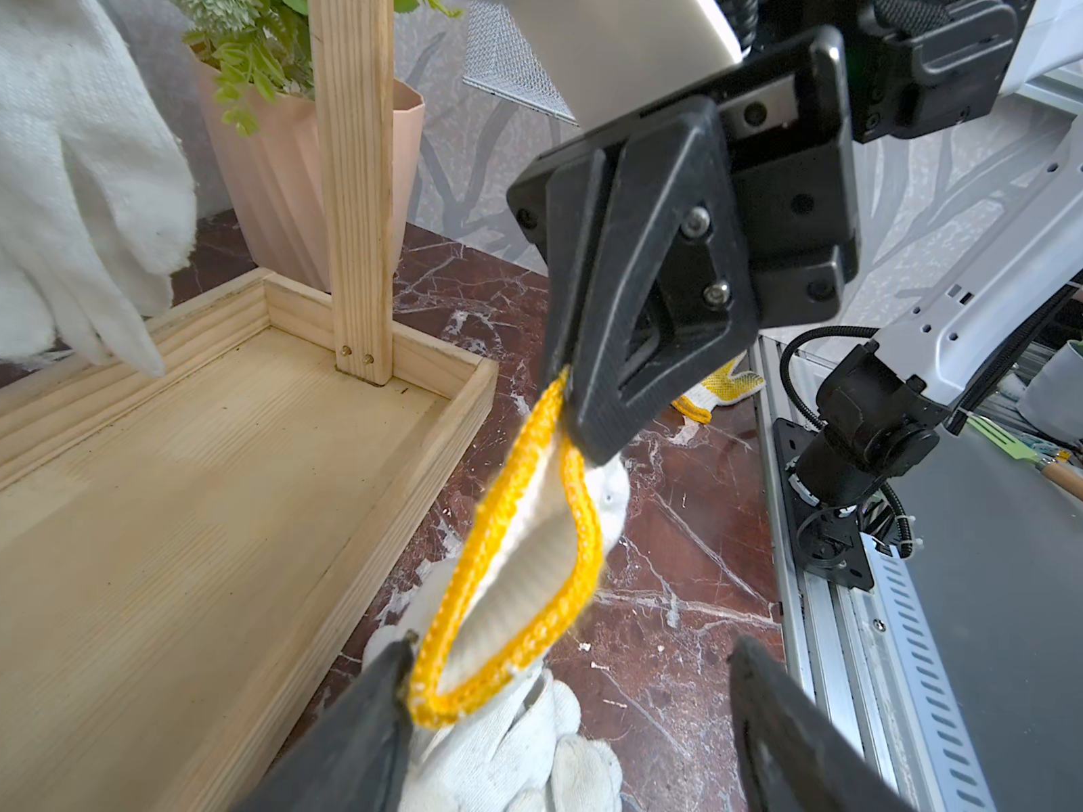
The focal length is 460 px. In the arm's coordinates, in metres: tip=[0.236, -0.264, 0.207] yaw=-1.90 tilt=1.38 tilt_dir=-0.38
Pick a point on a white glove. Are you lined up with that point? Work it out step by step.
White glove: at (57, 176)
Going straight down, the gripper lands at: (572, 661)
Gap right in the image ≈ -0.196 m
Gap up in the image ≈ 0.136 m
Image right, in the arm's axes = (cos(yaw), sin(yaw)) = (cos(-1.90), sin(-1.90)) = (-0.323, -0.946)
Image up, in the arm's axes = (-sin(yaw), cos(yaw)) = (0.946, -0.323)
Move = gap right × image right + gap up × image up = -0.196 × (-0.323, -0.946) + 0.136 × (0.946, -0.323) = (0.192, 0.141) m
Target = tip + move = (0.236, -0.264) + (0.192, 0.141) = (0.428, -0.123) m
Distance to move = √(0.192² + 0.141²) = 0.238 m
Lined up (within 0.02 m)? 0.238 ≥ 0.02, so no
